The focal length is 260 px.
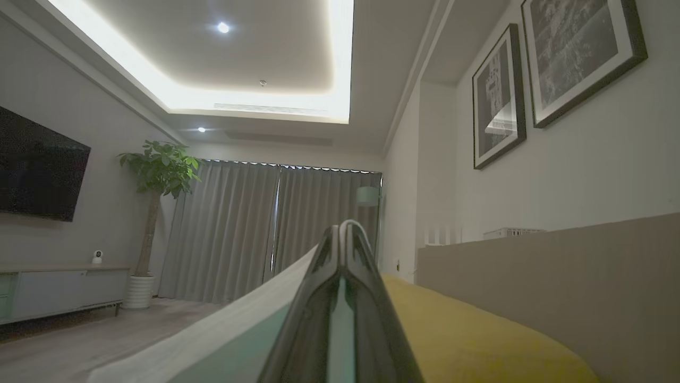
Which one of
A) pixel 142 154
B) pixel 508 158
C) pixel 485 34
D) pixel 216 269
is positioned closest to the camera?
pixel 508 158

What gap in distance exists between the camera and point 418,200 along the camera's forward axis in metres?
1.805

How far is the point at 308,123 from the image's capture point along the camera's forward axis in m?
3.251

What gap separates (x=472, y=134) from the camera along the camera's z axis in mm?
1599

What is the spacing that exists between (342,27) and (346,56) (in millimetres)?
293

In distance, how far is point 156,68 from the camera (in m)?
2.752

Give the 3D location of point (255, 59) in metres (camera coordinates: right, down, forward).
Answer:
(-0.817, -1.474, 2.486)

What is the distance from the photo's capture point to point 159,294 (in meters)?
3.574

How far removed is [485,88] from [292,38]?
1.652 m

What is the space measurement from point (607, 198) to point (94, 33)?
3.623 m

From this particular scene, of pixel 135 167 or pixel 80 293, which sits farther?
pixel 135 167

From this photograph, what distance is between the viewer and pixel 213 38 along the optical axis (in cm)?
226.1

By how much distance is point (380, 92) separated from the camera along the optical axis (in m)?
2.518

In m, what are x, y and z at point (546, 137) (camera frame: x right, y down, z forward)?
(0.766, -0.280, 0.952)

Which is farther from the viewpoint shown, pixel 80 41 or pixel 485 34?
pixel 80 41

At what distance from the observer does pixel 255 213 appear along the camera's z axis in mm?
3788

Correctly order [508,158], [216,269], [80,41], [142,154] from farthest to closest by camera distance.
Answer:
1. [216,269]
2. [142,154]
3. [80,41]
4. [508,158]

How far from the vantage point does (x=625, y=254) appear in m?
0.433

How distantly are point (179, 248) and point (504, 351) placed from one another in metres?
4.164

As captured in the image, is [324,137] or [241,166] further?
[241,166]

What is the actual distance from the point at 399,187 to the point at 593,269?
2.031 metres

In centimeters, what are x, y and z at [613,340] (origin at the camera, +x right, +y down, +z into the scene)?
(48.0, 22.4, 43.3)

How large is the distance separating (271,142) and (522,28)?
3.373 m
